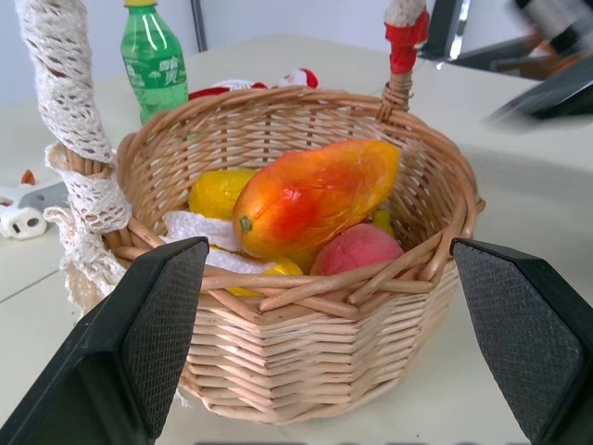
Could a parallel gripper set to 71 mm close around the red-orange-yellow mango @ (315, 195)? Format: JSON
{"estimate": true}
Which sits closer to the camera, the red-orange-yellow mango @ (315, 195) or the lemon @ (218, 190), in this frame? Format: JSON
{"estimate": "red-orange-yellow mango"}
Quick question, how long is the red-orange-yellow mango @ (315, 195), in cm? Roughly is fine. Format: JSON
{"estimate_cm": 10}
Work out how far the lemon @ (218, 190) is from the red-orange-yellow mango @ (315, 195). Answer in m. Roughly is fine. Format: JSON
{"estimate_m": 0.10}
